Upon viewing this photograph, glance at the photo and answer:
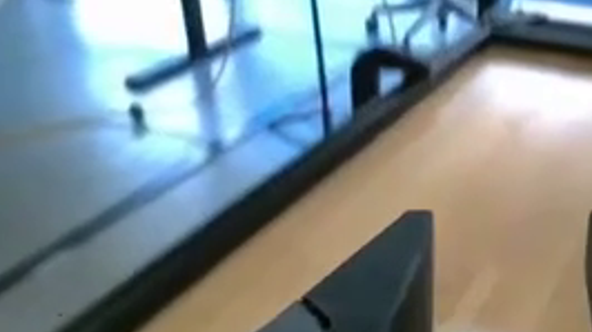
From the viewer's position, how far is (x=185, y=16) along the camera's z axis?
3086 millimetres

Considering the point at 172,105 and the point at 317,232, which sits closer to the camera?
the point at 317,232

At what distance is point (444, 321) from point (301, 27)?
10.118 feet

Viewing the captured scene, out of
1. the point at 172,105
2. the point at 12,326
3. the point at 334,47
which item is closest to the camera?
the point at 12,326

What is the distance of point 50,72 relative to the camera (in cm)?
308.0

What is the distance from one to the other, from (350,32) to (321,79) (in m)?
0.61

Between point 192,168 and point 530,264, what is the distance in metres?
1.93

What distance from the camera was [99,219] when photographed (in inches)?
82.53

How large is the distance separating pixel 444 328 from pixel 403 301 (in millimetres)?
333

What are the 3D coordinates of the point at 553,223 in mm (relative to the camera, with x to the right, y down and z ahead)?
(173, 40, 469)

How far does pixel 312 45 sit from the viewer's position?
320.4 centimetres

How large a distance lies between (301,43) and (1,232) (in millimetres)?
1556

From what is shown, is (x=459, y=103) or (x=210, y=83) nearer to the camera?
(x=459, y=103)

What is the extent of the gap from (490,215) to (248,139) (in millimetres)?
1992

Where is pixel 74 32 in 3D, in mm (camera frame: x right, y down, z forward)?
(-1001, -623, 3510)

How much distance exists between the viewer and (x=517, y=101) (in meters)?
0.64

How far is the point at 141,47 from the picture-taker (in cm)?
328.5

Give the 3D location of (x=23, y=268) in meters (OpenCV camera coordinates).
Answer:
(-0.653, 0.246, 1.923)

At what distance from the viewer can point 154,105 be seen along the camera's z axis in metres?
2.74

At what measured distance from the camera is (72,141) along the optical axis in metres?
2.54

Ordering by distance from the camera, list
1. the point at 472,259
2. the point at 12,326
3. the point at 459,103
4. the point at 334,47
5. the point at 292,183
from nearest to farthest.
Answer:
the point at 472,259 → the point at 292,183 → the point at 459,103 → the point at 12,326 → the point at 334,47

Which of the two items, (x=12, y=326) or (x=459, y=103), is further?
(x=12, y=326)

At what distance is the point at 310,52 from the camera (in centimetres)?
312.4
